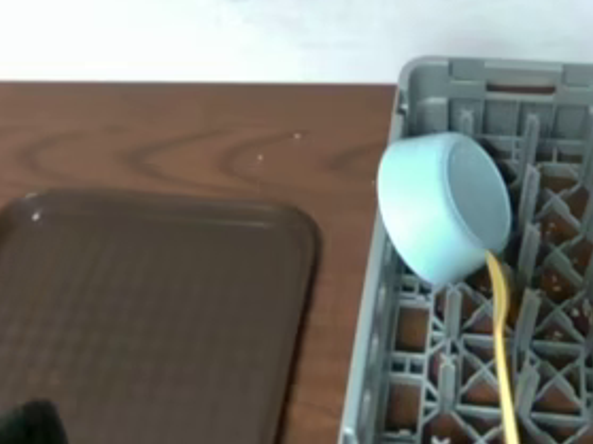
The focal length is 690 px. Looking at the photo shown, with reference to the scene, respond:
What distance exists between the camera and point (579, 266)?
0.541 m

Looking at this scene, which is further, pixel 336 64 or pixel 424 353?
pixel 336 64

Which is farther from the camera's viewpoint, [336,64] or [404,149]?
[336,64]

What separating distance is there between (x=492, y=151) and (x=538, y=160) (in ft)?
0.145

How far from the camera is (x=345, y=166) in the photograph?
2.120 ft

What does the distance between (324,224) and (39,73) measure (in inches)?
14.68

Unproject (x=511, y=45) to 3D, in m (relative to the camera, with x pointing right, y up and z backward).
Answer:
(0.204, 0.168, -0.630)

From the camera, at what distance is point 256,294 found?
23.01 inches

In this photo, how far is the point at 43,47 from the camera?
0.738m

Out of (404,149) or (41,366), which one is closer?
(404,149)

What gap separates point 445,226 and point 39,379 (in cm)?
34.1

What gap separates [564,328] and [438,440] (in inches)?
5.02

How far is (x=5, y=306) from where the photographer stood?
619 millimetres

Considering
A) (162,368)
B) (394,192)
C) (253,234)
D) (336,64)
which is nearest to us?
(394,192)

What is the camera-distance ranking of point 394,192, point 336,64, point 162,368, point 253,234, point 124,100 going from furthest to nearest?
point 124,100 > point 336,64 > point 253,234 > point 162,368 > point 394,192

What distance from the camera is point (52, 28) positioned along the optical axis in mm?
713

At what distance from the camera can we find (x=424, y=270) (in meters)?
0.484

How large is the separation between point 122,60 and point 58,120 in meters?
0.089

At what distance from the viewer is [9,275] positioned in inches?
25.09

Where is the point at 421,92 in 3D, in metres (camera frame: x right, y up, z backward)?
(0.109, 0.112, -0.583)

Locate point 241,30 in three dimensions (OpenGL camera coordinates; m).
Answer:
(-0.051, 0.185, -0.674)

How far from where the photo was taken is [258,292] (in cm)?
58.4

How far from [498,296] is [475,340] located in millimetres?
52
